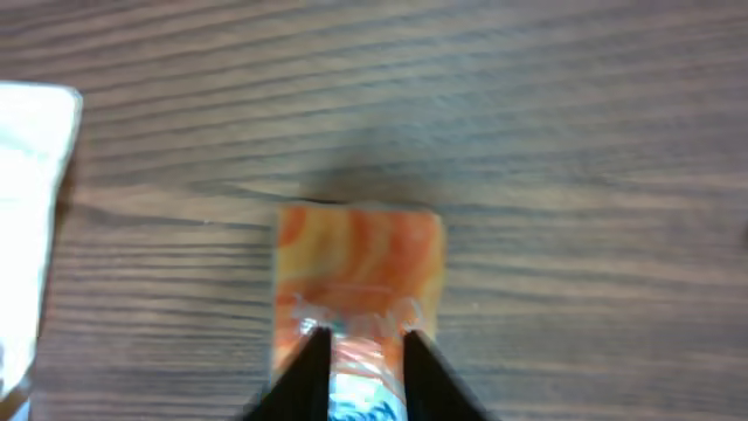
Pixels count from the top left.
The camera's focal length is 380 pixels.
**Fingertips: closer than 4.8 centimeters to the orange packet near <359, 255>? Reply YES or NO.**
YES

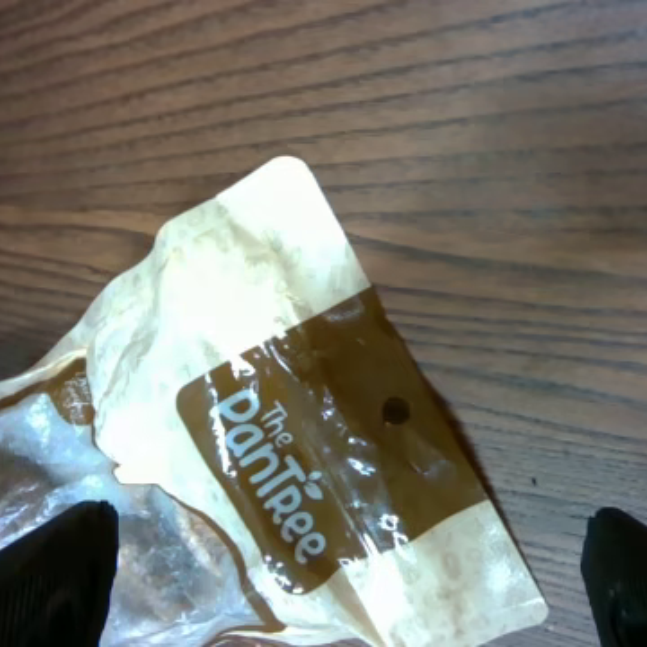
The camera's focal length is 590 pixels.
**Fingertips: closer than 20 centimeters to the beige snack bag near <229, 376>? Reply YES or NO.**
YES

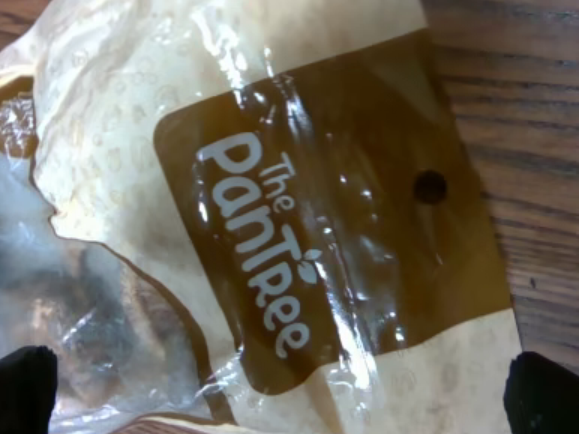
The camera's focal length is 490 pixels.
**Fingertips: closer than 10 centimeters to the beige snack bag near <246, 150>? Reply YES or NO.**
YES

